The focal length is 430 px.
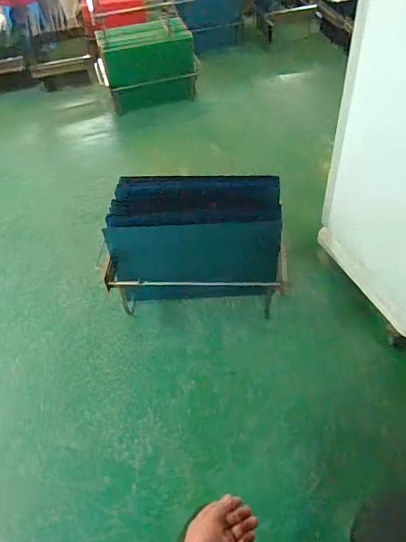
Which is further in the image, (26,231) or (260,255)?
(26,231)

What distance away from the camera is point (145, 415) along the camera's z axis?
1606 mm

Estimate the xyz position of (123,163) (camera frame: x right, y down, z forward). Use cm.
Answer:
(-53.3, -72.3, 283.7)

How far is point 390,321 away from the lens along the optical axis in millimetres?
1705

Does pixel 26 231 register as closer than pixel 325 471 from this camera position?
No

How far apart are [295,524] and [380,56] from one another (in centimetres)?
146.2

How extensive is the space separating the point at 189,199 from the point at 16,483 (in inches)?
48.27

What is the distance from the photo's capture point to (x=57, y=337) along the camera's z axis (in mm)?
1805

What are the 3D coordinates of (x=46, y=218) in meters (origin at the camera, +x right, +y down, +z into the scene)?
(-0.839, -0.284, 2.287)

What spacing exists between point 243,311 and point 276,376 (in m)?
0.311

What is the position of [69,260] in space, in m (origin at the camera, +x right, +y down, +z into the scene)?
(-0.639, -0.053, 2.052)

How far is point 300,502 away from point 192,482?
0.347 metres

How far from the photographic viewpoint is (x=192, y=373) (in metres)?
1.662

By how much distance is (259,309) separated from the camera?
70.63 inches

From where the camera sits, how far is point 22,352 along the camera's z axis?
1.811 m

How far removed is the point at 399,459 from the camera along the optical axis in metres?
1.544

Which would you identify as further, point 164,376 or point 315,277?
point 315,277

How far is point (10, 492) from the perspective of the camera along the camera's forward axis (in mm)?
1478

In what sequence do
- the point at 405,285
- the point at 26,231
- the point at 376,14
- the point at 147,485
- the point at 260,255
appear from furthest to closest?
the point at 26,231
the point at 260,255
the point at 405,285
the point at 147,485
the point at 376,14

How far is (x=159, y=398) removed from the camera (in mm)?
1638

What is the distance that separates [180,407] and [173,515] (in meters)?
0.339

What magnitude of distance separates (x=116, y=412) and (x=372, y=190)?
1260 millimetres

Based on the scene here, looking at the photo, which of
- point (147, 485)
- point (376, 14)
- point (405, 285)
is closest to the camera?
point (376, 14)
